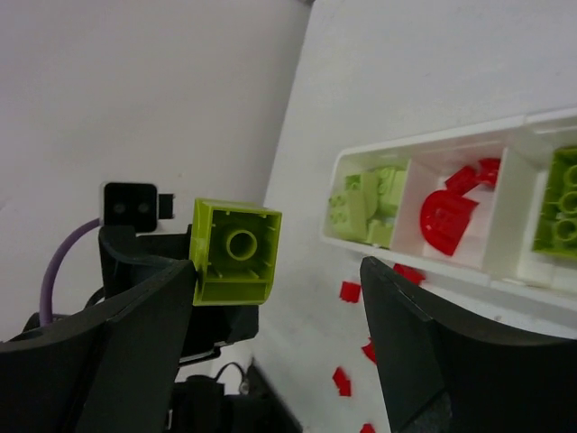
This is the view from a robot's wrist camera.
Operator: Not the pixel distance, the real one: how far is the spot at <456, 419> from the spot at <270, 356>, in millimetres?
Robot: Approx. 513 millimetres.
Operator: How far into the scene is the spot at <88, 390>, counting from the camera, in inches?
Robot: Approx. 3 inches.
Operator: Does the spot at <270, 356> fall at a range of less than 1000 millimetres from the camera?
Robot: Yep.
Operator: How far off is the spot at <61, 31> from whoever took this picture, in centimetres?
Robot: Approx. 61 centimetres.
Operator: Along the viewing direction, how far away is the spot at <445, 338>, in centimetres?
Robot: Approx. 7 centimetres.
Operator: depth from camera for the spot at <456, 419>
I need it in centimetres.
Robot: Approx. 7 centimetres.
